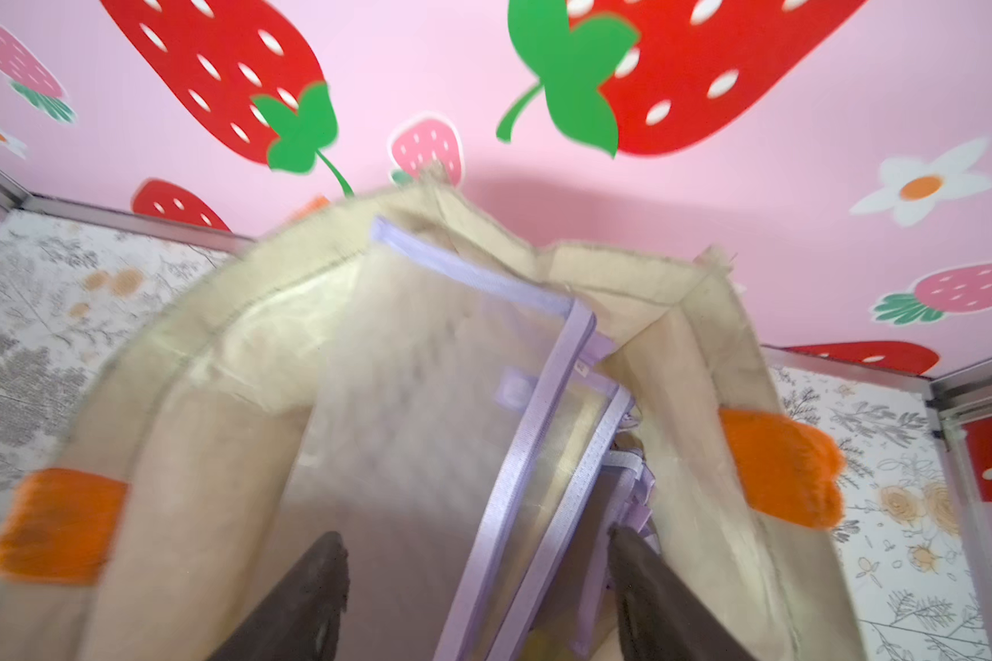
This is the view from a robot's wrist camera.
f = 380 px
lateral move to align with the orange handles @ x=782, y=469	Right 11.2 cm
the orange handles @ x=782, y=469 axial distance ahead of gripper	4.5 cm
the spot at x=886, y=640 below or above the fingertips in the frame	Below
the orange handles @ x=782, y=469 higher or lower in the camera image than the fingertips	Higher
